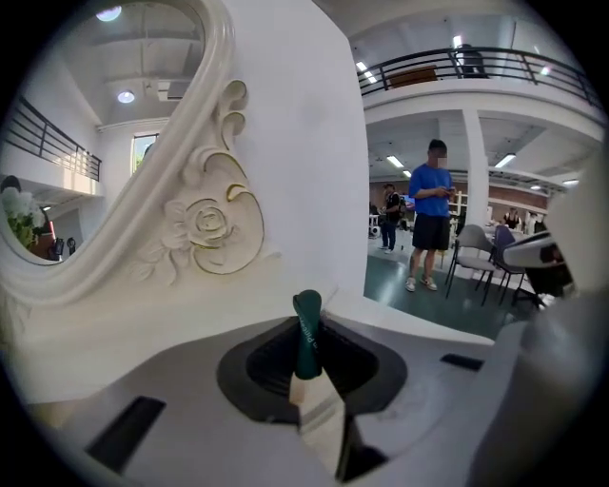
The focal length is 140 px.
Question: How far does pixel [266, 117] lie from the point of view of this shot? Reply in plain English.
Answer: From where the picture was taken, pixel [266, 117] is about 237 mm away.

Question: What distance separates pixel [399, 273] from the camera? Reply in plain English.
Answer: Pixel [399, 273] appears at a camera distance of 1947 mm.

Question: At what distance from the camera does pixel [420, 226] appear? Reply in plain English.
Answer: From the look of it, pixel [420, 226] is 1275 mm from the camera.

Question: Camera distance of pixel [388, 270]? Reply in plain English.
Answer: From the lens, pixel [388, 270] is about 2079 mm away.

Question: What's the distance from my viewpoint to pixel [326, 257]? Reply in plain English.
Answer: From the viewpoint of this photo, pixel [326, 257] is 443 mm away.

